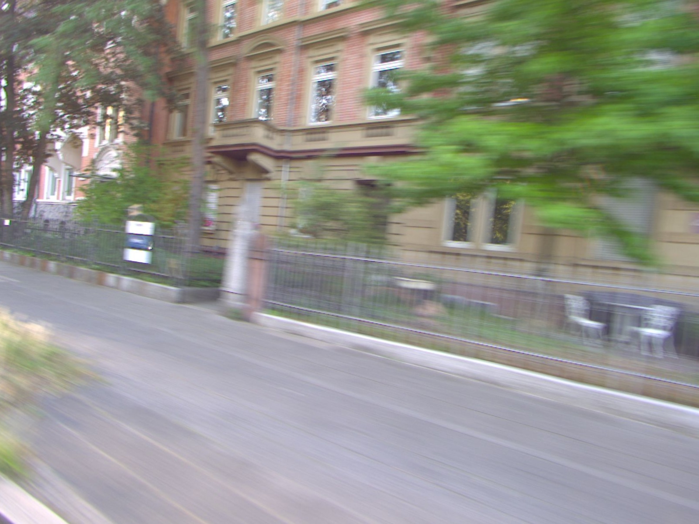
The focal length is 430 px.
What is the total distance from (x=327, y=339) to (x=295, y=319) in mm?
739

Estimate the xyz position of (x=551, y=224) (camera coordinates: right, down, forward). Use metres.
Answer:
(2.26, -0.40, 4.94)

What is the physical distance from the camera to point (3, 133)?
13.9m

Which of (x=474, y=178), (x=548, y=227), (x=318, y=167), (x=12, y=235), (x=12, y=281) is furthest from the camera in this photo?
(x=12, y=235)

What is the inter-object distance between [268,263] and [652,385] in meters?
5.15

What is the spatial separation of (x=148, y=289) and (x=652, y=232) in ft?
34.5

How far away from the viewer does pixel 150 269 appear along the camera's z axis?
29.6ft

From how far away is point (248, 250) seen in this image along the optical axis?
7209mm

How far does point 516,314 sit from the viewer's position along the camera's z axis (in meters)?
10.1

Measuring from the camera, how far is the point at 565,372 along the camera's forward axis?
490 cm

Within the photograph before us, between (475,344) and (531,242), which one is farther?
(531,242)

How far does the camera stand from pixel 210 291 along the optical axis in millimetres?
8986

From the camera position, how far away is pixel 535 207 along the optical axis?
5655 millimetres

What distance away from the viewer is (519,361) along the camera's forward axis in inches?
212

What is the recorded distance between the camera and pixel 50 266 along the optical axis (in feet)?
36.0

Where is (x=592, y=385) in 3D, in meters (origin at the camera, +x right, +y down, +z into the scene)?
(2.53, 1.25, 4.61)

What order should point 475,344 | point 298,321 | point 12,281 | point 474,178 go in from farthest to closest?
1. point 12,281
2. point 298,321
3. point 475,344
4. point 474,178

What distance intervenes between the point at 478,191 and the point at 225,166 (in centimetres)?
1024

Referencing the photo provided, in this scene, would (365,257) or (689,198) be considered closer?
(365,257)

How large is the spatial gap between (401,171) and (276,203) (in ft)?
32.0

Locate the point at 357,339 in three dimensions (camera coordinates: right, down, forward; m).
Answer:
(0.10, 1.02, 5.92)

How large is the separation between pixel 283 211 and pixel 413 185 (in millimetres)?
9574

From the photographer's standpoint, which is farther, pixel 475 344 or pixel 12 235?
pixel 12 235
